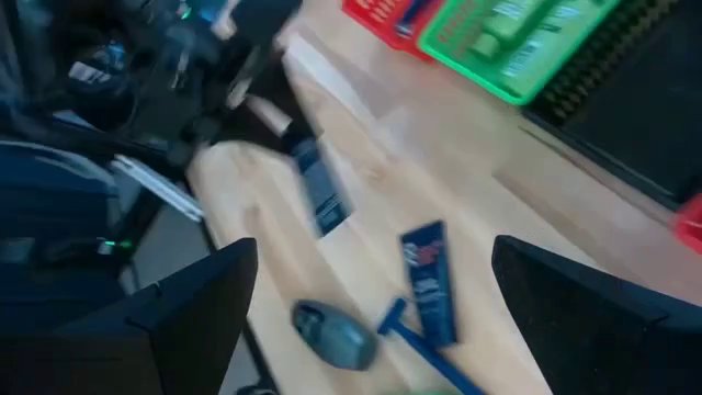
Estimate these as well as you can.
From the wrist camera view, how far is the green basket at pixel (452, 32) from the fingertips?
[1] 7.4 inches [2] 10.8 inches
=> 2
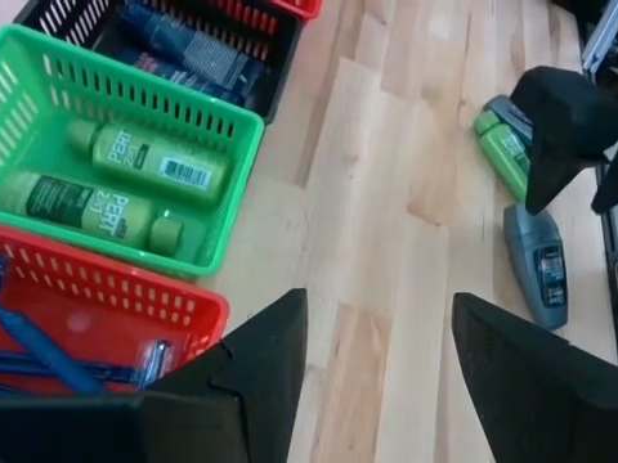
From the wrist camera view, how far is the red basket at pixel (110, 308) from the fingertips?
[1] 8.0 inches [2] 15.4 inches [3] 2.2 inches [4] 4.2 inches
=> 1
